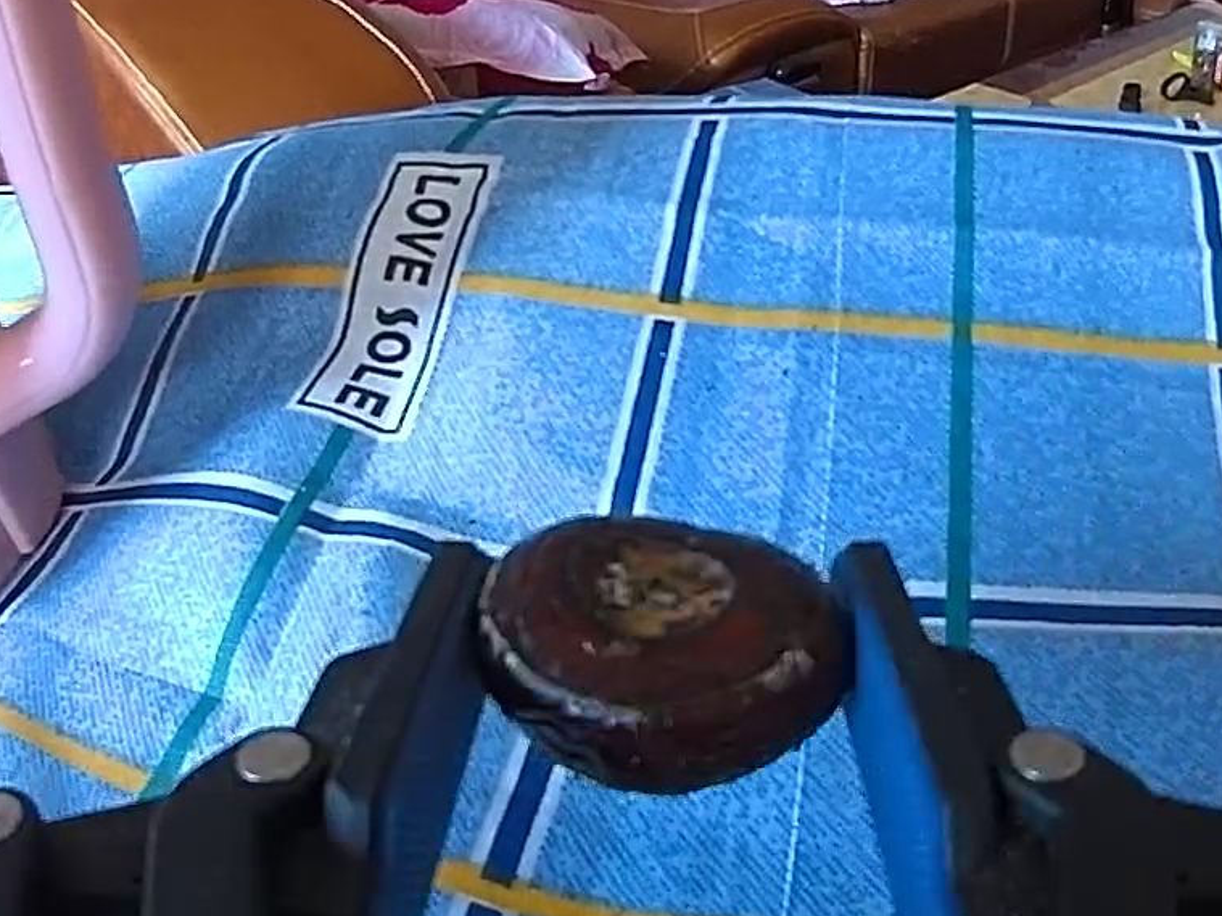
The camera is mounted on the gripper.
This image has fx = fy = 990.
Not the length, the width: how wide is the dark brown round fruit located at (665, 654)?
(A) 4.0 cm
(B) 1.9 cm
A
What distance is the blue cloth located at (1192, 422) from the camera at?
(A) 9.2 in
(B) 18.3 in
A
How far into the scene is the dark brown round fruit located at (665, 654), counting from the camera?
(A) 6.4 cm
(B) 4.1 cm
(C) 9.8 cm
C
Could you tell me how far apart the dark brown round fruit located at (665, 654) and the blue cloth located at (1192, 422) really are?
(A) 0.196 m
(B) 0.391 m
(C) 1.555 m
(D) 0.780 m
A
